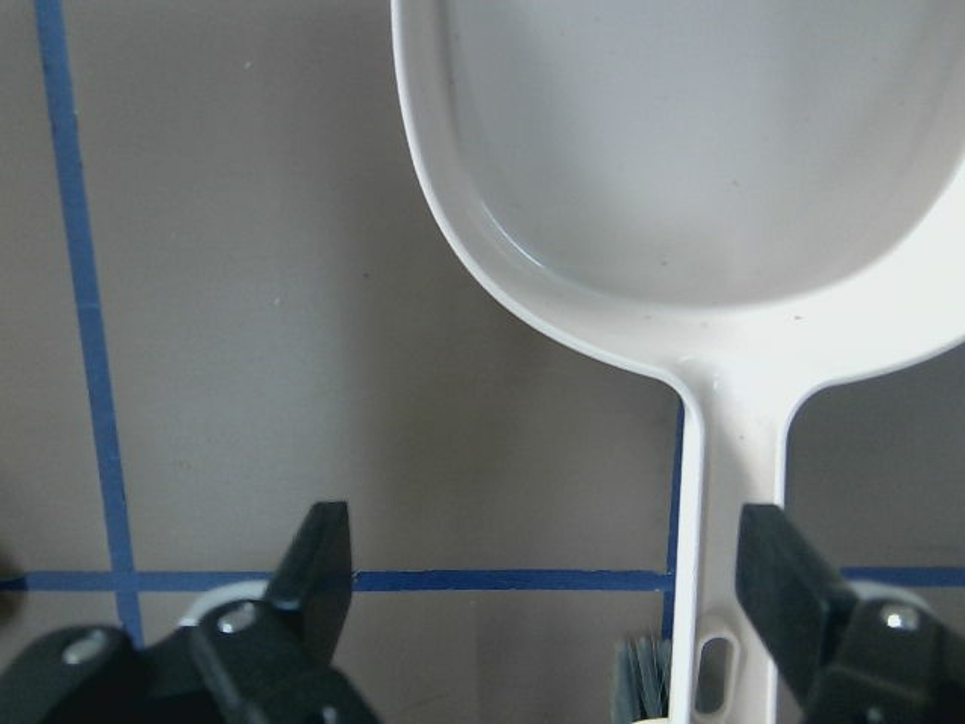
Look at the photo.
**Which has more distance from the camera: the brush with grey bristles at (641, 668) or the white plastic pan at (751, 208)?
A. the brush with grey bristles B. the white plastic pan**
A.

